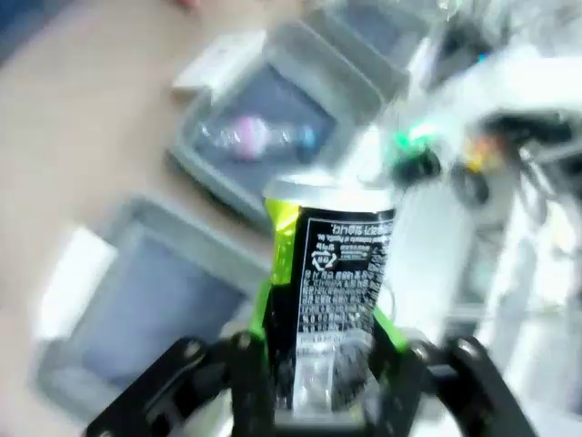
1. Tell me how far into the scene pixel (70, 254) sits, measured from the camera.
375 mm
2. Quick check: how far is pixel (33, 361) from pixel (223, 27)?
718 mm
3. pixel (135, 101) further than 200 mm from cam
(Y/N)
Y
4. Tell me how much more distant pixel (289, 110) is than pixel (33, 361).
267 mm
5. Quick one: depth of pixel (312, 253)?
107 mm
6. Give me the depth of pixel (305, 191).
107 mm
